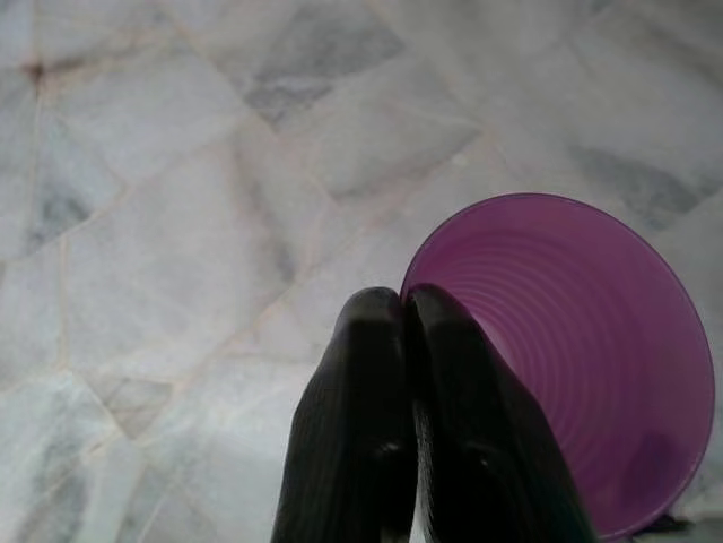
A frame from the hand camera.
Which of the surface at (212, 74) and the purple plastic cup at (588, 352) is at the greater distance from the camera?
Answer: the surface at (212, 74)
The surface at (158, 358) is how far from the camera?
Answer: 0.695 metres
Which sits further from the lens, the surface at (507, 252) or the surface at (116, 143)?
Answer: the surface at (116, 143)
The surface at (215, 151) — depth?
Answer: 0.766 metres
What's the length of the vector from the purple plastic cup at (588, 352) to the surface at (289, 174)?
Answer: 0.665 metres
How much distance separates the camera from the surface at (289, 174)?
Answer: 0.741 metres
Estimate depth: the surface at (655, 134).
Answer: 0.772 metres
